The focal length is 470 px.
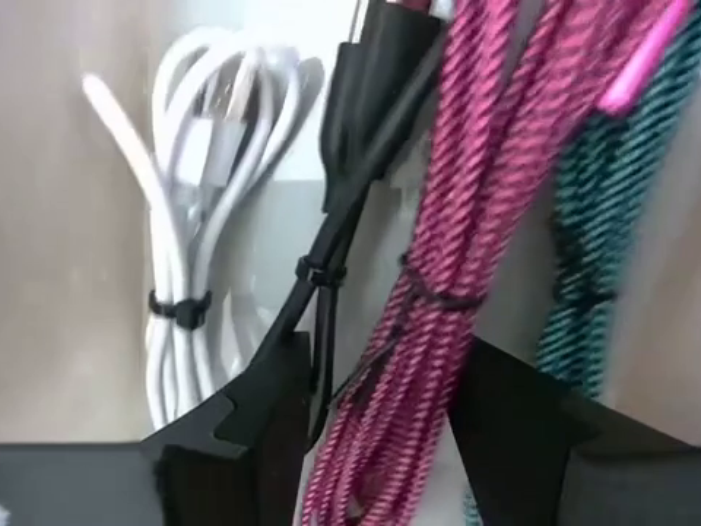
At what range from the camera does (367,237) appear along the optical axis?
0.346 ft

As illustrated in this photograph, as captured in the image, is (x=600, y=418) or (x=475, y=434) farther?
(x=475, y=434)

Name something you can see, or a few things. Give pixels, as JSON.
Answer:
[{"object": "magenta cable", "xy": [472, 219]}, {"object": "teal cable", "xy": [611, 234]}, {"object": "white cable", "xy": [202, 219]}, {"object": "black cable", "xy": [348, 161]}]

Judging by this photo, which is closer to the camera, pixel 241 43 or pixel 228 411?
pixel 228 411

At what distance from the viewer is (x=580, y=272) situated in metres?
0.094

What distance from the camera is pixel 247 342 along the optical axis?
119 millimetres

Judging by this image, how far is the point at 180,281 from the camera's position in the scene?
0.333 feet

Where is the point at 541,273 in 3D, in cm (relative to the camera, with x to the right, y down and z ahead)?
(4.0, 0.2, 10.2)

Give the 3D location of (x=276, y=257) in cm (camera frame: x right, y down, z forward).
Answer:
(-1.8, -0.1, 11.4)

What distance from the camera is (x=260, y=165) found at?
4.08 inches

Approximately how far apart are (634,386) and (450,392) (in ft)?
0.194

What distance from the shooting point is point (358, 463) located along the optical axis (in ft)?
0.316

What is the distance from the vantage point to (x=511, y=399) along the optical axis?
0.074m

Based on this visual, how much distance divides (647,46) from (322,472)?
0.322ft

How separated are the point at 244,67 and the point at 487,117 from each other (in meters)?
0.051

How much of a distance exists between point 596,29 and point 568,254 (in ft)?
0.132

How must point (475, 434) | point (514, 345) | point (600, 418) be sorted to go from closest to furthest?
point (600, 418) < point (475, 434) < point (514, 345)

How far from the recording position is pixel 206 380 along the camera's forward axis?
0.378ft
